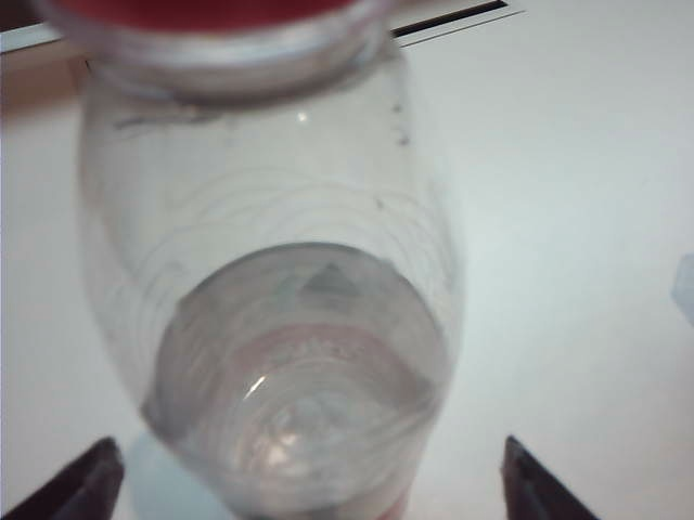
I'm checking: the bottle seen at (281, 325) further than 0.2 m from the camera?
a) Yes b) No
a)
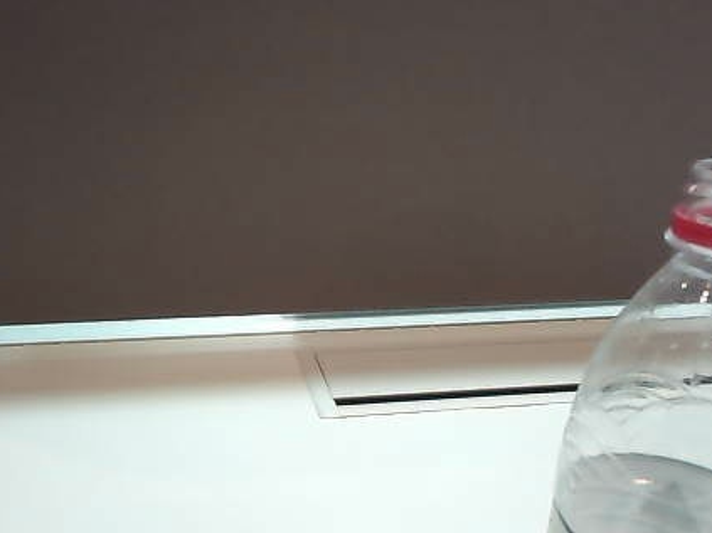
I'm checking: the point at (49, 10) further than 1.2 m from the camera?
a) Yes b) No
b)
